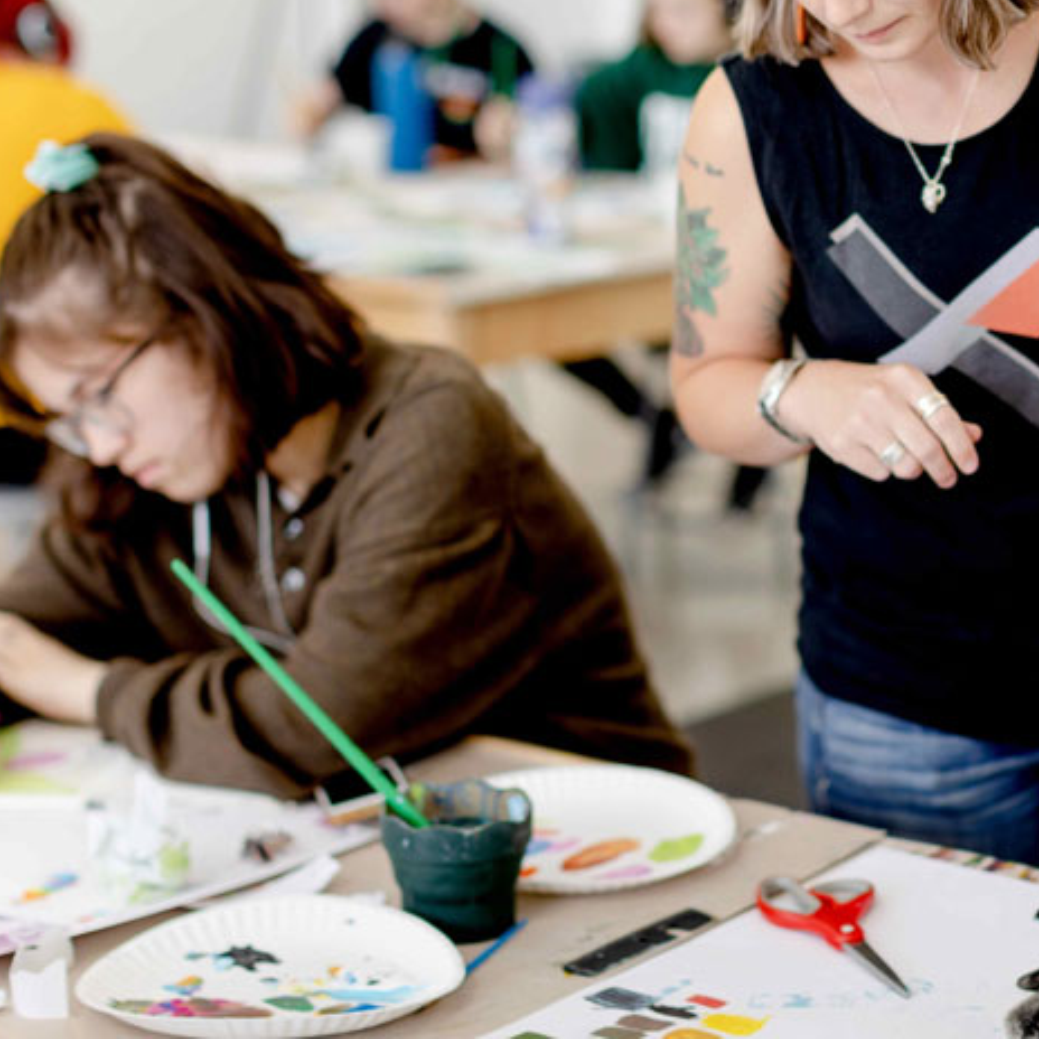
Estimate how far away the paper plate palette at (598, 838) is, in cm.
153.4
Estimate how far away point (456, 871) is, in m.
1.362
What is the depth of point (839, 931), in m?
1.361
